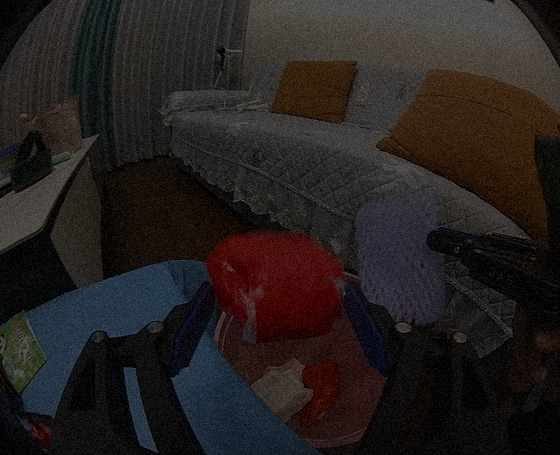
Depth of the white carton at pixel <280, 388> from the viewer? Approximately 340 millimetres.
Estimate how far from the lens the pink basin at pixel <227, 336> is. Approximately 229 millimetres.
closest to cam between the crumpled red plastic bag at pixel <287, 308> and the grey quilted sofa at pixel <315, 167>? The crumpled red plastic bag.
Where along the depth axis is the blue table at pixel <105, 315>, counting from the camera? Approximately 163 millimetres.
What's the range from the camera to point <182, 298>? Approximately 207 millimetres.
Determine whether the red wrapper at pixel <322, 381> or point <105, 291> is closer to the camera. Point <105, 291>.
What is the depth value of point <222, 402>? Approximately 123 millimetres.
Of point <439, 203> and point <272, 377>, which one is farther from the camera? Point <272, 377>.
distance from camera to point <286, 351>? Approximately 409 millimetres.
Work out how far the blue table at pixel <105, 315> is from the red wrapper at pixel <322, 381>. Approximately 368 millimetres.
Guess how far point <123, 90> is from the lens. Approximately 1179 millimetres.
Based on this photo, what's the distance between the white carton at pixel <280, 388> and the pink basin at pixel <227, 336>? Approximately 226 millimetres.
